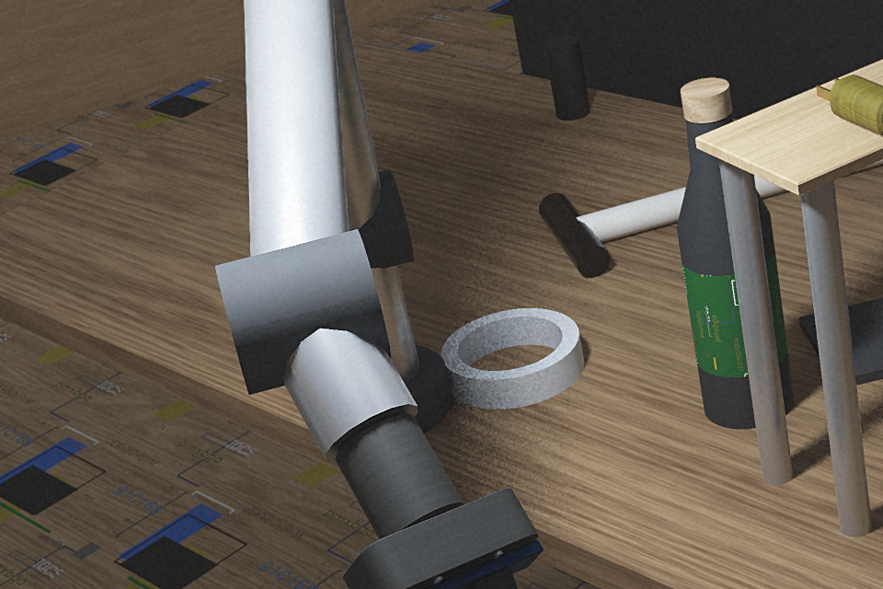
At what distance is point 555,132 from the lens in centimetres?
180.7

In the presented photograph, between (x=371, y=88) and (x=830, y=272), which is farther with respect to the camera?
(x=371, y=88)

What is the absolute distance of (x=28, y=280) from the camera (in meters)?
1.743

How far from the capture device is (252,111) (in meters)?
1.044

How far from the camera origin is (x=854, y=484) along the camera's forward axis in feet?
3.862

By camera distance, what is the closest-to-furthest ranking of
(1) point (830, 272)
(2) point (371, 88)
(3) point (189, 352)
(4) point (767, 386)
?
(1) point (830, 272) → (4) point (767, 386) → (3) point (189, 352) → (2) point (371, 88)

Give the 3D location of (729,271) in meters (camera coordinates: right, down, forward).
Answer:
(0.181, -0.015, 1.265)

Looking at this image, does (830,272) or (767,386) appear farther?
(767,386)

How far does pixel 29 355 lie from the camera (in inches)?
135.92

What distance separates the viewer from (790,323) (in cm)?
143.0

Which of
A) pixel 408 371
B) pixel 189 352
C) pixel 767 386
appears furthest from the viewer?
pixel 189 352

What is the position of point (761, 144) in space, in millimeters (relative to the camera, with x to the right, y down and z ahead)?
(180, -85, 1132)

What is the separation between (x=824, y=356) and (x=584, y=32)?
112.2 cm

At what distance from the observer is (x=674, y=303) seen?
1488 millimetres

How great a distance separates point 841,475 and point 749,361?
0.092 metres

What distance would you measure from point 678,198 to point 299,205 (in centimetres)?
66.1

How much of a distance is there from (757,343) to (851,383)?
0.079 meters

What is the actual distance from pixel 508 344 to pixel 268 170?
0.501m

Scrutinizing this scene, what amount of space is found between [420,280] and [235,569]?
1.250 m

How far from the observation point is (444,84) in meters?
1.963

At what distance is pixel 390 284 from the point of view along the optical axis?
135.9 centimetres

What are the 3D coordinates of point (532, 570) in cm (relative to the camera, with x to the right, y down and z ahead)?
(11.8, 35.9, 262.5)
